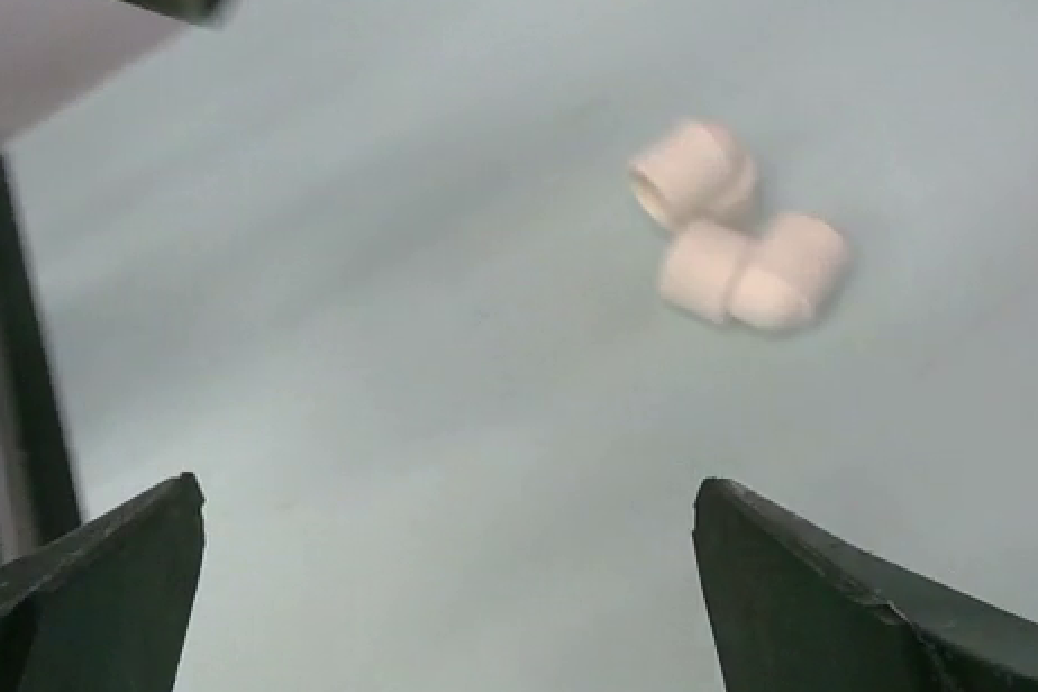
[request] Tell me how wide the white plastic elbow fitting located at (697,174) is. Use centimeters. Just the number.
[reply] 4.3
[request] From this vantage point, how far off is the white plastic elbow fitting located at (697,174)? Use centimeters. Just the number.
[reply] 34.2
